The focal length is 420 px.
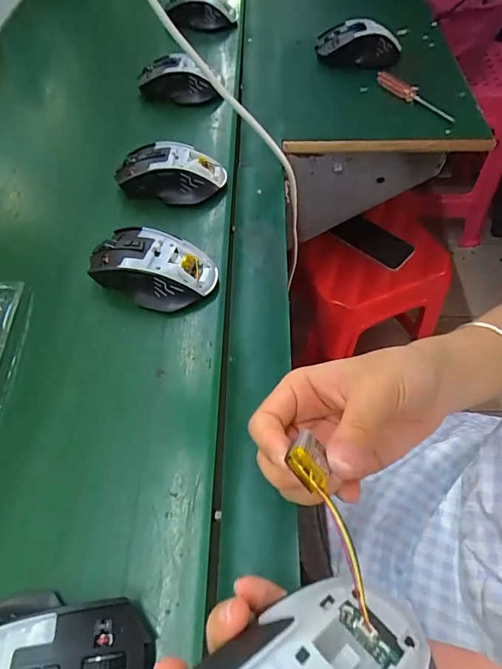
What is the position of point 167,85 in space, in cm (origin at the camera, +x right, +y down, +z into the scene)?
(-10.7, -32.0, 54.1)

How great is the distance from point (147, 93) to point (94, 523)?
1.731ft

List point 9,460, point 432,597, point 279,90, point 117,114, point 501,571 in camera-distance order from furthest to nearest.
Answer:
1. point 117,114
2. point 279,90
3. point 432,597
4. point 9,460
5. point 501,571

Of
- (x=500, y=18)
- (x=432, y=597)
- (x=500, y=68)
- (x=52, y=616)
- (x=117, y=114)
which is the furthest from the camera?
(x=117, y=114)

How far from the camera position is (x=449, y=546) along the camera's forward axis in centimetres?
36.1

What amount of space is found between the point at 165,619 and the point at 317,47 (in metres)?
0.673

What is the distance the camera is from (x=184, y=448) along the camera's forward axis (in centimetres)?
30.9

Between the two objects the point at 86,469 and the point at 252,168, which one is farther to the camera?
the point at 252,168

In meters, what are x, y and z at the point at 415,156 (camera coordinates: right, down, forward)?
(0.202, -0.218, 0.518)

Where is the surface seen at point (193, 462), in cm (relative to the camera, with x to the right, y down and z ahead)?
(-4.2, 9.2, 30.2)

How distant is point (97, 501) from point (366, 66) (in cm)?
63.1

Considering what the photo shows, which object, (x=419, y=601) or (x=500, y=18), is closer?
(x=419, y=601)

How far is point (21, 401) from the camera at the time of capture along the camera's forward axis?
1.081ft

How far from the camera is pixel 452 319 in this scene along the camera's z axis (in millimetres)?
1318

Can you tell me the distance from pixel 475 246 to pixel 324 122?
1.109m

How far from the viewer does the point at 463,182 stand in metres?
1.239

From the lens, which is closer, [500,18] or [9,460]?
[9,460]

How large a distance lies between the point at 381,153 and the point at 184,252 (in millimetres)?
294

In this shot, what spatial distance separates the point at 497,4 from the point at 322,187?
71.8 centimetres

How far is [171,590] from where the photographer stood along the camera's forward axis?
10.26 inches

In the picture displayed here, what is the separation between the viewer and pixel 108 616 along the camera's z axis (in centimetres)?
23.9

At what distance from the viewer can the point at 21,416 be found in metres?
0.322

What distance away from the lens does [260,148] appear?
470 mm
